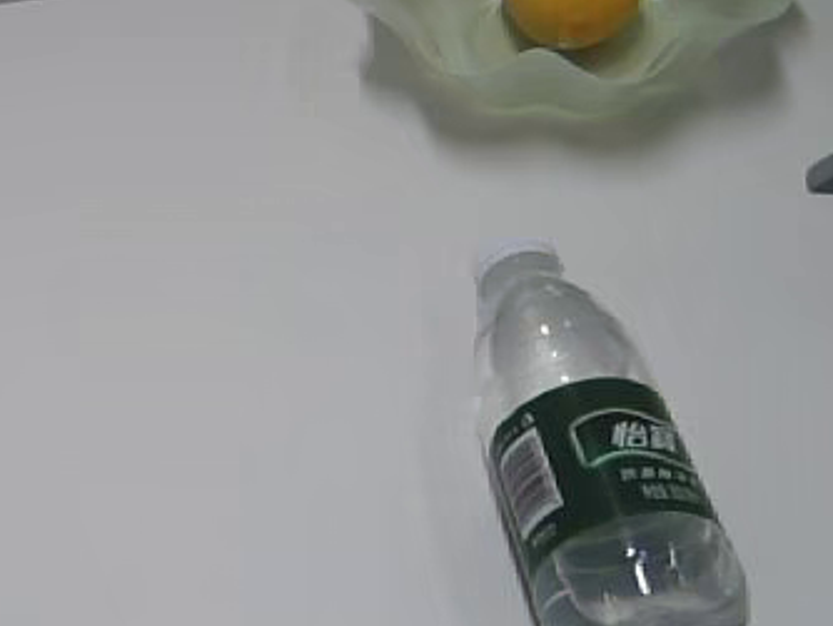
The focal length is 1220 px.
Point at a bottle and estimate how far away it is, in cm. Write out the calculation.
Pixel: (624, 552)
Endpoints: (496, 495), (676, 435)
Span in the image = √((676 − 496)² + (495 − 435)²) = 190 px
Real span ≈ 5.7 cm
Distance from the camera = focal length × real span / span in the image = 1220 × 5.7 / 190 = 36.6 cm
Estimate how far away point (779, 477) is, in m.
0.421
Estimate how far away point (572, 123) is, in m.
0.565
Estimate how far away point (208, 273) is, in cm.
52.8
